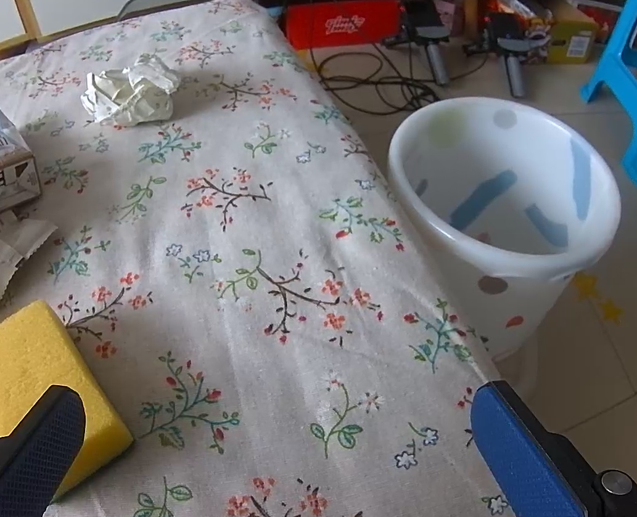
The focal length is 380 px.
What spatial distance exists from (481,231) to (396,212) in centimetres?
23.6

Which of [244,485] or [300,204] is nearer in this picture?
[244,485]

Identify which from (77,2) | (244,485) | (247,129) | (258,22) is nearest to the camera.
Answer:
(244,485)

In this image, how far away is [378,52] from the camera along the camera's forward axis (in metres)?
0.95

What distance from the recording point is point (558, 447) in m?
0.08

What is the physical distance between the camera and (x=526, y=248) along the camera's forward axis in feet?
1.40

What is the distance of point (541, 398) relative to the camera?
1.571ft

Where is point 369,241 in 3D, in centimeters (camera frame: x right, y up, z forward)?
(3.0, 1.0, 24.7)

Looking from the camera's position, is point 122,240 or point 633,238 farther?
point 633,238

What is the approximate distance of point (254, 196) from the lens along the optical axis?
0.27 metres

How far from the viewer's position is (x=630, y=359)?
19.78 inches

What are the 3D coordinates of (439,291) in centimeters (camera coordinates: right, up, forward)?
(6.6, -1.8, 22.7)

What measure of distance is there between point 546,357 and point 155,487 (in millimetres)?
522

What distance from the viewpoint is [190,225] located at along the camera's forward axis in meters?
0.26

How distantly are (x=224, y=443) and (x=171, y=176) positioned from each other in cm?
19.1

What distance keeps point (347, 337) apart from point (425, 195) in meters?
0.24

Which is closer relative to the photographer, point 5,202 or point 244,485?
point 244,485

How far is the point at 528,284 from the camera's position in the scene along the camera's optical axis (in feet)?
0.88

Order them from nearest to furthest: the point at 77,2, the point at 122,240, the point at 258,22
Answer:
the point at 122,240 → the point at 258,22 → the point at 77,2

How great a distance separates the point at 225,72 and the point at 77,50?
0.20 meters

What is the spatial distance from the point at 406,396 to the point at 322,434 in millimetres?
42

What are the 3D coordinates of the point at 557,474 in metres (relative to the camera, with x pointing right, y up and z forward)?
(0.049, -0.043, 0.068)

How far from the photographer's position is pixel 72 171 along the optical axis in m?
0.29
